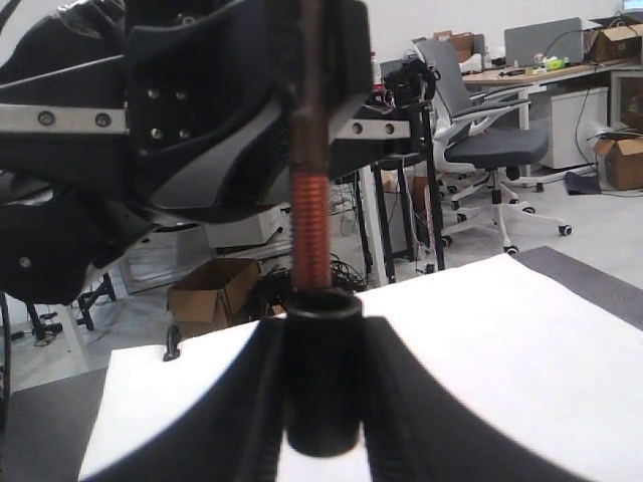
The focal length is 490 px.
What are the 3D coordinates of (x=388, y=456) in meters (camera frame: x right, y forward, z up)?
(0.011, 0.085, -0.041)

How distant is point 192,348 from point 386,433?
2.010 ft

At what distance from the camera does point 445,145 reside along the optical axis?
7.921 ft

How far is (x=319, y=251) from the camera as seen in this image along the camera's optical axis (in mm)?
114

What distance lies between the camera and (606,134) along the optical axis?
9.897 ft

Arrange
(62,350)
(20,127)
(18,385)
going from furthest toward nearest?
(62,350) → (18,385) → (20,127)

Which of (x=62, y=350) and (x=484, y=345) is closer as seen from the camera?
(x=484, y=345)

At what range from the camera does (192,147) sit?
140mm

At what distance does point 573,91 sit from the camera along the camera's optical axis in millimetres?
3109

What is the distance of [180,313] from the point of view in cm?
199.3

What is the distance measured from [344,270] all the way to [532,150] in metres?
1.04

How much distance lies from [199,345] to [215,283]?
1598mm

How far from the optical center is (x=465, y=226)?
2.66 metres

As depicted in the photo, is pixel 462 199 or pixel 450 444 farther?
pixel 462 199

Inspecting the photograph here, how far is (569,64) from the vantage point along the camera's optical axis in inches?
122.94

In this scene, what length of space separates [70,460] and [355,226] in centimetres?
258.9

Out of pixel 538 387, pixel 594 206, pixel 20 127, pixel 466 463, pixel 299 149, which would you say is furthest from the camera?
pixel 594 206

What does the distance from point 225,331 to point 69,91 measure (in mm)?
566

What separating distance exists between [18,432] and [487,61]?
3782 mm

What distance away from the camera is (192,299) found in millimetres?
1956

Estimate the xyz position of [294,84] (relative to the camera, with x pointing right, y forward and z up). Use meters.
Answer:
(-0.006, 0.106, 0.029)

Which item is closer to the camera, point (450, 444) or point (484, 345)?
point (450, 444)

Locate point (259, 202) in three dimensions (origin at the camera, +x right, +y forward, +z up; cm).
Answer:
(-2.3, 17.6, 0.6)
